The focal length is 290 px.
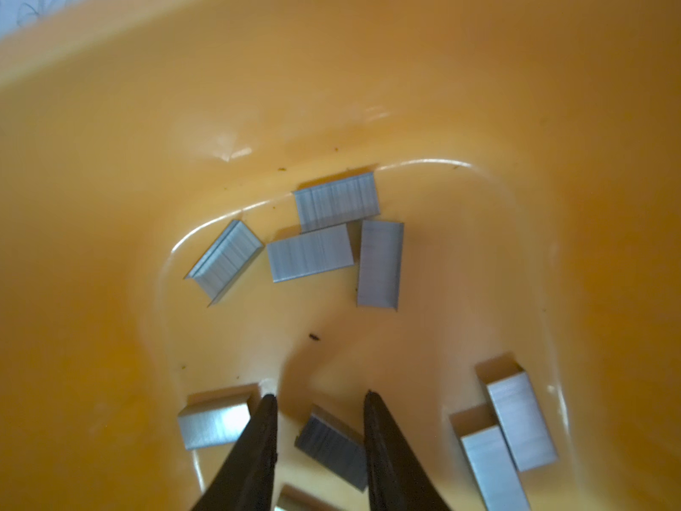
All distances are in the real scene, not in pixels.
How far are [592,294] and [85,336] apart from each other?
5.74 inches

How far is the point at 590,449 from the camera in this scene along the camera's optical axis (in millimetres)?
94

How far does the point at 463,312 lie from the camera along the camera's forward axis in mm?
95

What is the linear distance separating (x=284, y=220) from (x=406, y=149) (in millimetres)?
45

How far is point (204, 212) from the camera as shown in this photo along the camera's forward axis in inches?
3.73

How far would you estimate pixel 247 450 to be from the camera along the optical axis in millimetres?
69

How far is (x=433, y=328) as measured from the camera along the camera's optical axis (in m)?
0.10

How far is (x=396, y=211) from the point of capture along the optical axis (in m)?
0.09

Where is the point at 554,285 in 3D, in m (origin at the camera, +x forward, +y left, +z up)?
(0.092, -0.064, -0.008)

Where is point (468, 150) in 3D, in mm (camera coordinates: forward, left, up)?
(89, -38, 30)

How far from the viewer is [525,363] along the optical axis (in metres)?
0.10

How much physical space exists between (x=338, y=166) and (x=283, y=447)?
0.09m

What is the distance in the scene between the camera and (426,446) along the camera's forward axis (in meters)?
0.10

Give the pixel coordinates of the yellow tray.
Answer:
[49,222]
